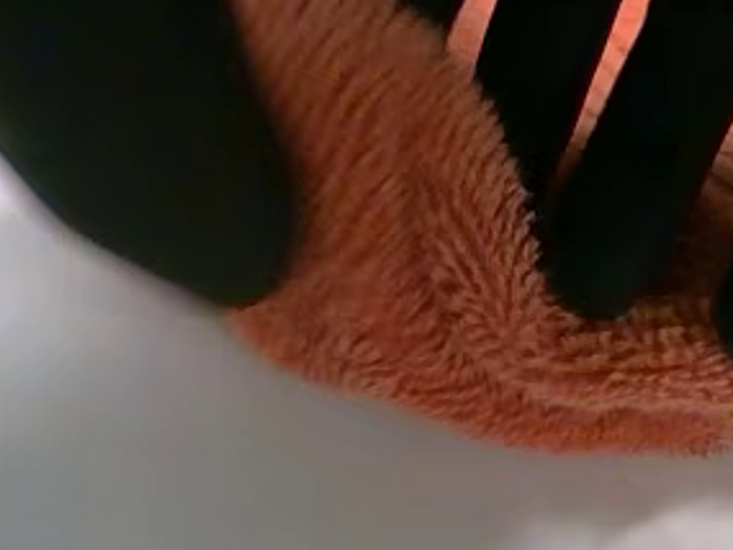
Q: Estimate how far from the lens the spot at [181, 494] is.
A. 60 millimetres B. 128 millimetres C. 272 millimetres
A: B. 128 millimetres
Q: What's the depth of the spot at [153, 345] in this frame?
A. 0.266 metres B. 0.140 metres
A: B. 0.140 metres
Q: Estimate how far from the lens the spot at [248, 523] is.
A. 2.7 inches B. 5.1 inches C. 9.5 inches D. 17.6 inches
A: B. 5.1 inches
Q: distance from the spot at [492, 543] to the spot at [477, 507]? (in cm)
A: 0.6 centimetres.
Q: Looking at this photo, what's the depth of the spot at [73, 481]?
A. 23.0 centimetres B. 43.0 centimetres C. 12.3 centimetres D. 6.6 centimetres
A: C. 12.3 centimetres
